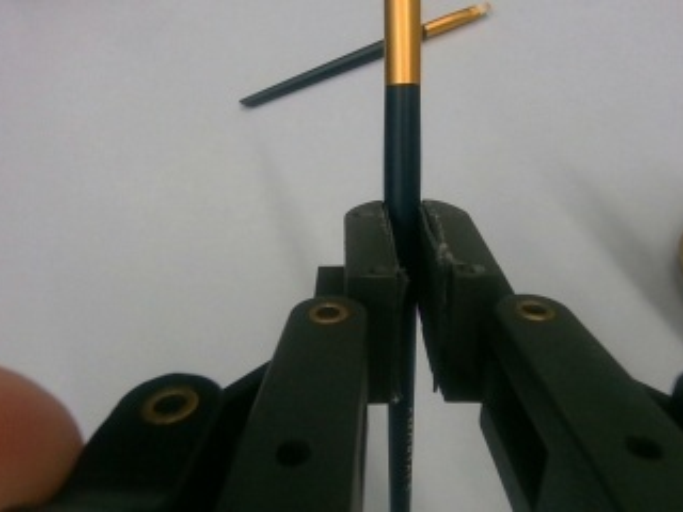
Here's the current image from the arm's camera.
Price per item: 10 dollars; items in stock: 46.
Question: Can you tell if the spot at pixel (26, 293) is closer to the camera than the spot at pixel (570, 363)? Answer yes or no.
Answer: No

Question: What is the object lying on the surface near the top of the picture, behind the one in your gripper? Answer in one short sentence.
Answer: It is a paintbrush.

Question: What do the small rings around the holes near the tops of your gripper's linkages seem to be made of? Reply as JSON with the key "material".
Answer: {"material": "metal"}

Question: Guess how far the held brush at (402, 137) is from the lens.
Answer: ~90 millimeters

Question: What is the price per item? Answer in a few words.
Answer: 10 dollars

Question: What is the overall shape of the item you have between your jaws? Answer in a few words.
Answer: Long, thin and straight

